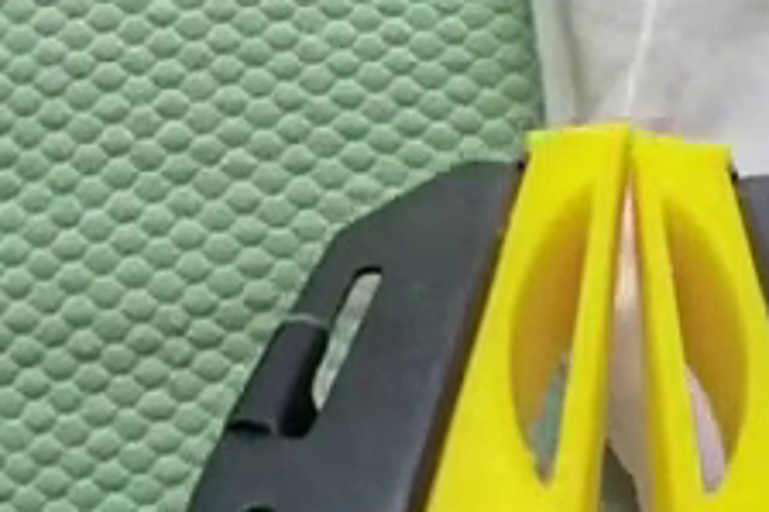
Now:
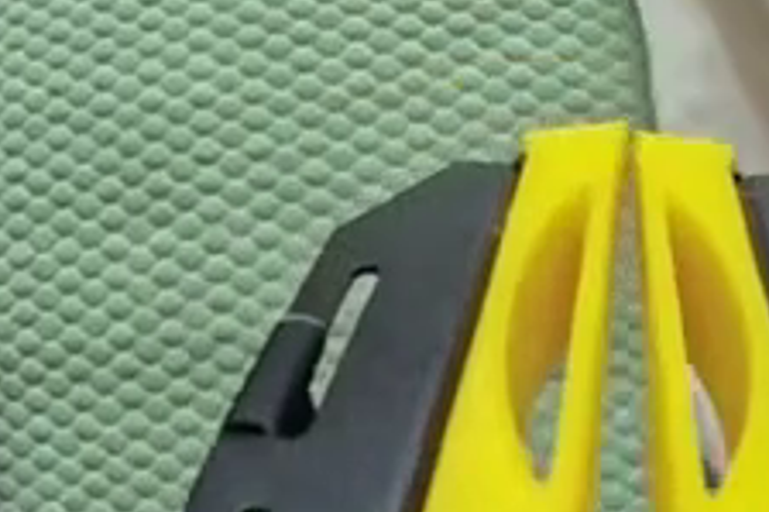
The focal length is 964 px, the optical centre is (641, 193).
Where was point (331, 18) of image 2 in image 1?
out of view
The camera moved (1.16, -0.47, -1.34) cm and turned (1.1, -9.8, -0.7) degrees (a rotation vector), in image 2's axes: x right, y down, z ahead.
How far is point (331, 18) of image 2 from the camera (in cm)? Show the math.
Same point in image 1: out of view, so can't triangulate
Depth ≈ 23.5 cm
